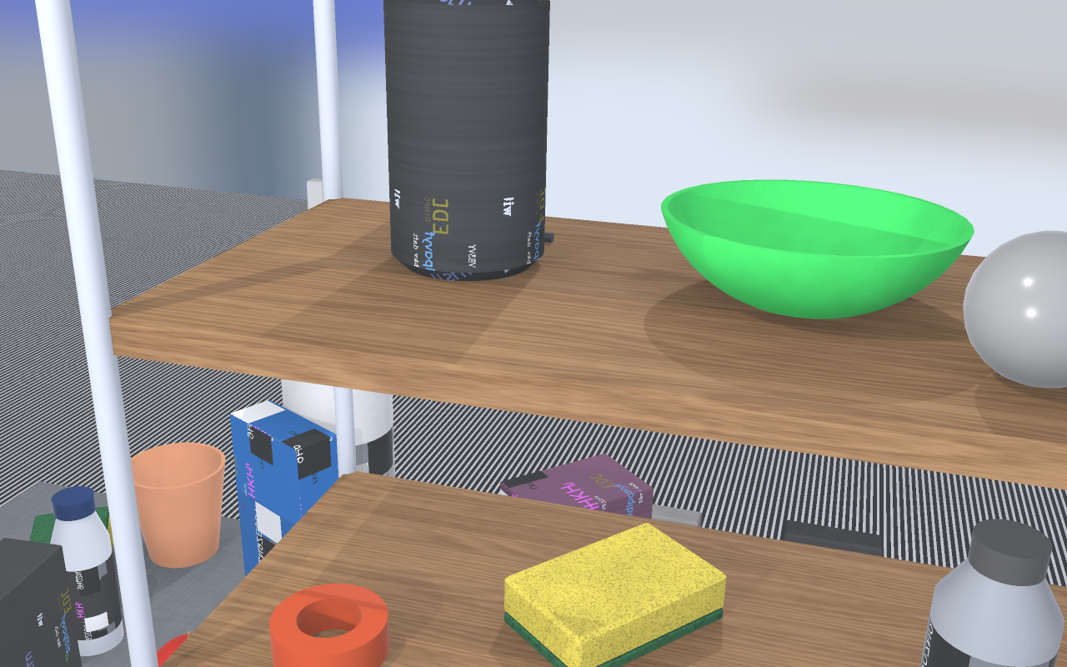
Operator: How much distance lies between the bowl at (815, 232) and the cup at (181, 509), point to point?
Robot: ~628 millimetres
Operator: Given the spot at pixel (762, 556) and the bowl at (815, 232), return the one farther from the camera.
Robot: the spot at pixel (762, 556)
Operator: What's the range from the camera to the cup at (181, 509)?
Robot: ~914 millimetres
Operator: Which one is farther, camera-wise: the bottle at (996, 604) or the spot at pixel (912, 557)?
Robot: the spot at pixel (912, 557)
Operator: What's the depth of the spot at pixel (30, 491) in this frame?
Robot: ~1063 millimetres
Operator: For this image, determine the depth of the spot at pixel (82, 220).
Robot: ~417 millimetres
Operator: Along the optical axis, what's the offset from the spot at pixel (753, 308) to the spot at pixel (17, 239)?
Robot: ~4489 millimetres
Operator: What distance separates the spot at pixel (454, 485) from the camera?
Robot: ~2864 millimetres
